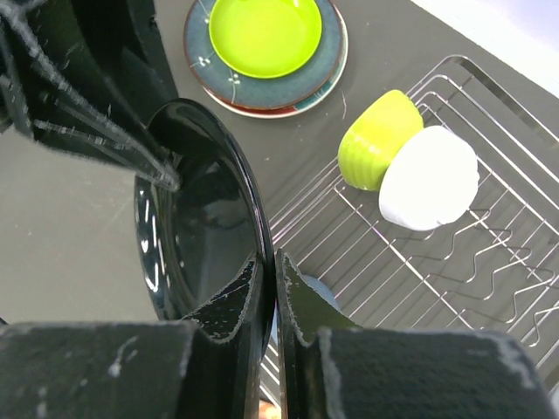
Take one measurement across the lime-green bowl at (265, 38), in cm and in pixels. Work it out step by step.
True size ~ 14.6 cm
Opposite edges: (210, 39), (320, 39)
Size in the image = 320 - 210 = 110 px
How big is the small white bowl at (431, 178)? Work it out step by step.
True size ~ 10.1 cm
Opposite edges: (404, 226), (459, 137)
Size in the image = sqrt((459 - 404)**2 + (226 - 137)**2) = 105 px
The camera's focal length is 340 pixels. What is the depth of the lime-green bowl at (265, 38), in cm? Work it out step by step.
Distance = focal length * true size / size in the image = 340 * 14.6 / 110 = 45.1 cm
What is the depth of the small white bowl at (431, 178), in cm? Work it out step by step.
Distance = focal length * true size / size in the image = 340 * 10.1 / 105 = 32.7 cm
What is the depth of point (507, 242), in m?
0.451
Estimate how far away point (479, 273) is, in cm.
44.6
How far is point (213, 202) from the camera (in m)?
0.195
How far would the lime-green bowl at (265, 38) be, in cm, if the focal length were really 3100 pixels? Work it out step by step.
Distance = focal length * true size / size in the image = 3100 * 14.6 / 110 = 411.5 cm
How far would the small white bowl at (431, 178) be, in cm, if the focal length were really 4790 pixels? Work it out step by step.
Distance = focal length * true size / size in the image = 4790 * 10.1 / 105 = 460.8 cm
